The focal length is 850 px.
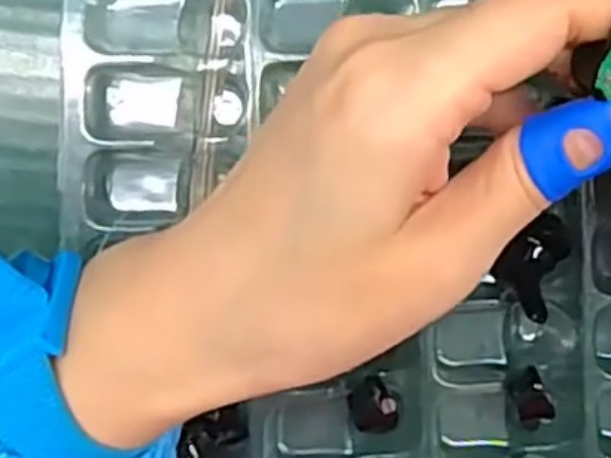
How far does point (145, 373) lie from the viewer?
7.73 inches

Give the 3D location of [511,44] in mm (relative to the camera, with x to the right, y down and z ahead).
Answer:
(40, -36, 158)

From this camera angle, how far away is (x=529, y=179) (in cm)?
17.5

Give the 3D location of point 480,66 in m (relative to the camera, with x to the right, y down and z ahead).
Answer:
(0.033, -0.031, 0.157)

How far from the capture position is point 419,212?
17.7 centimetres

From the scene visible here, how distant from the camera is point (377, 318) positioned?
17.8cm

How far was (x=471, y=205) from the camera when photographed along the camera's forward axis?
6.91 inches

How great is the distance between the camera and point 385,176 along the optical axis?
0.529 feet

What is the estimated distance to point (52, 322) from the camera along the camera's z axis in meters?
0.204

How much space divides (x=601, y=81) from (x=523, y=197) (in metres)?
0.029

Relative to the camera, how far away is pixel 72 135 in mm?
251

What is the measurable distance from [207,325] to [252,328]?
0.036ft

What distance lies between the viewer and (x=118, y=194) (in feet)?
0.864

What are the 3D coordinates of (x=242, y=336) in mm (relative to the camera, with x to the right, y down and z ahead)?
(-12, 22, 185)
